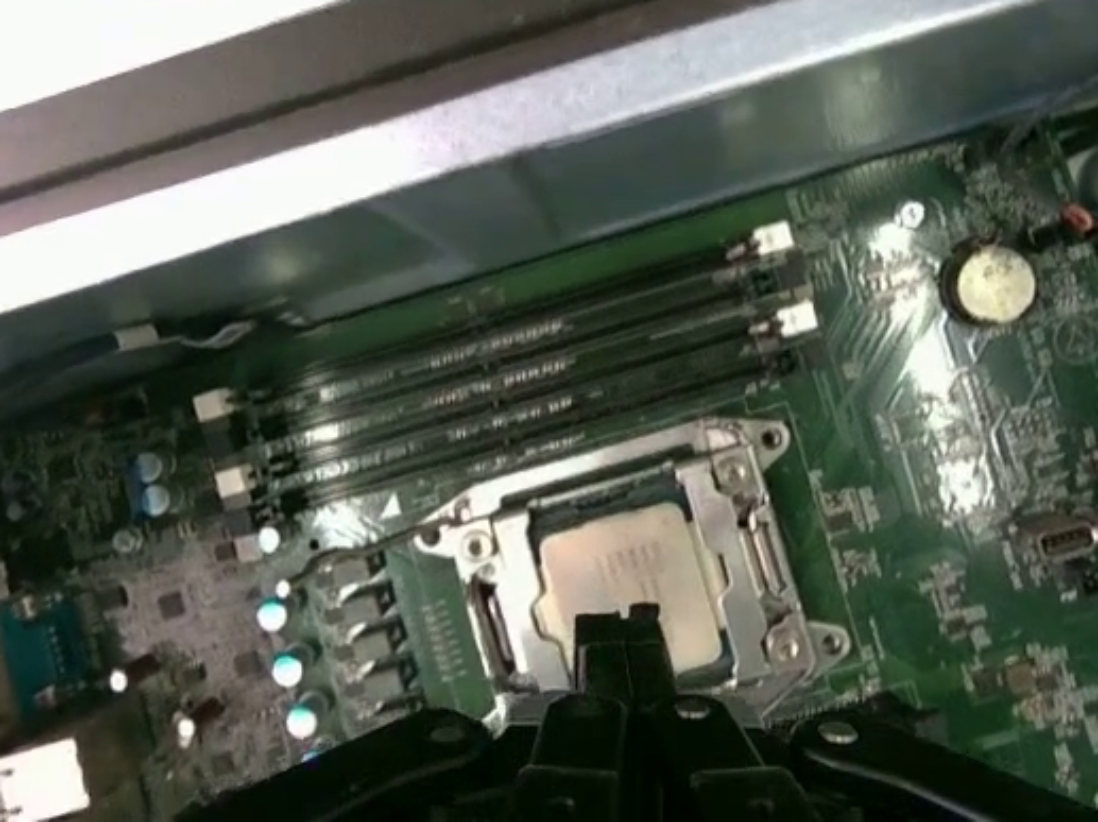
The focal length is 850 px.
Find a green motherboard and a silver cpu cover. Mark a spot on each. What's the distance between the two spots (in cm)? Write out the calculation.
Green motherboard: at (185, 508), depth ≈ 22.9 cm
Silver cpu cover: at (657, 519), depth ≈ 21.5 cm
Gap in the image plane ≈ 12.7 cm
Depth gap = 22.9 - 21.5 = 1.4 cm
Straight-line distance = √(gap in the image plane² + depth gap²) = √(12.7² + 1.4²) = 12.8 cm
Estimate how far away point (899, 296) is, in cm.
22.2
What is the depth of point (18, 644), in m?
0.220
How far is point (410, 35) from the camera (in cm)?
7.7
